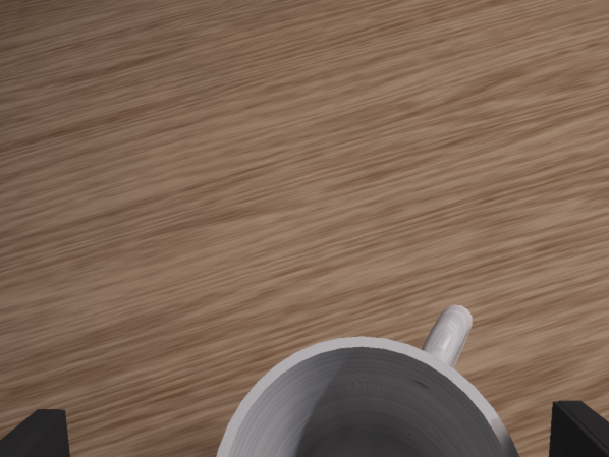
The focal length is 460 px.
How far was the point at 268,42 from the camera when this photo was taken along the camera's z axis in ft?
1.354

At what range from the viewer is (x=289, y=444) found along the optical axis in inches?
6.65

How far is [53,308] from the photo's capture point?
0.275 m

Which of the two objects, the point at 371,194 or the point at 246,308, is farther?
the point at 371,194

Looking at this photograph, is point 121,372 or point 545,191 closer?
point 121,372

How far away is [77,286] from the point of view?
0.282 meters

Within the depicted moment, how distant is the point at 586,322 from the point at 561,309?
1.2 centimetres

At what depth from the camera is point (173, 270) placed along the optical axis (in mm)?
280

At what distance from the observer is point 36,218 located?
0.321 meters

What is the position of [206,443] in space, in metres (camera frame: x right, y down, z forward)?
(-0.047, 0.103, 0.219)

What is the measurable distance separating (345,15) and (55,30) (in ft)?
0.995

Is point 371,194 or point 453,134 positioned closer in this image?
point 371,194

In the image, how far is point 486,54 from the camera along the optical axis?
0.363 meters

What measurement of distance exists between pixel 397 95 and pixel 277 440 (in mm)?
272

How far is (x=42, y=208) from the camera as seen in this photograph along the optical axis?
0.326 m

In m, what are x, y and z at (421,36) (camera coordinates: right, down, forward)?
(0.099, -0.164, 0.388)

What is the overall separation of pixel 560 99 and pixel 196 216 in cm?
26.7
